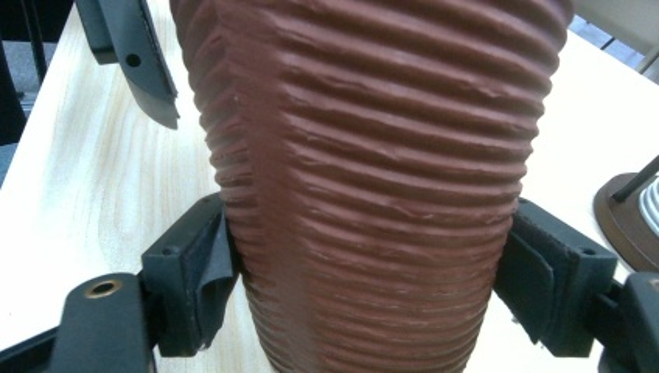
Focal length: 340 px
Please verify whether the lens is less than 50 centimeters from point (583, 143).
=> Yep
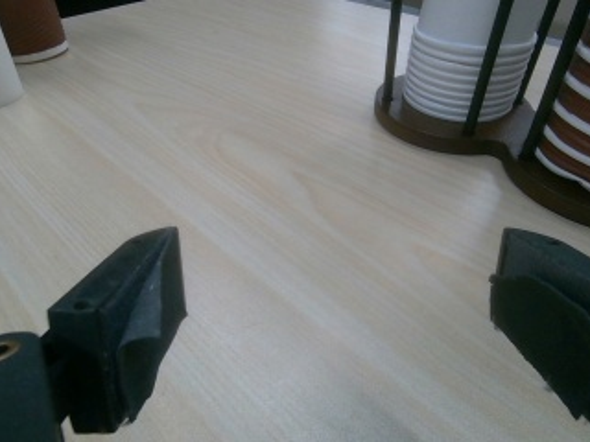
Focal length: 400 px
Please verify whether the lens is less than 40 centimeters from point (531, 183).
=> Yep
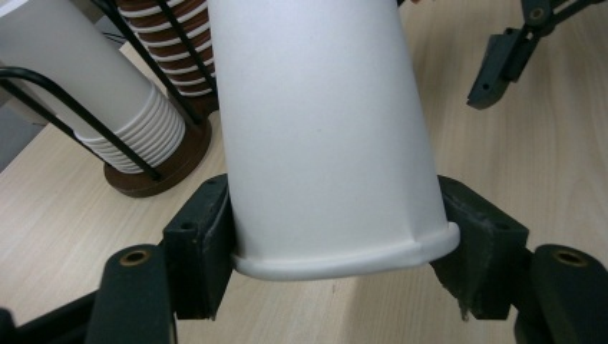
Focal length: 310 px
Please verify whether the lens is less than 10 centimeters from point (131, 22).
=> Nope
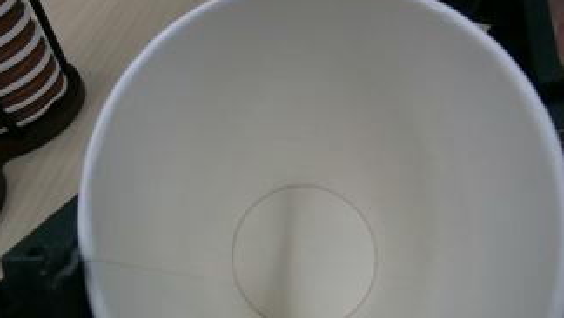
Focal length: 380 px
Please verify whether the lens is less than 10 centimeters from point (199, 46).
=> Yep
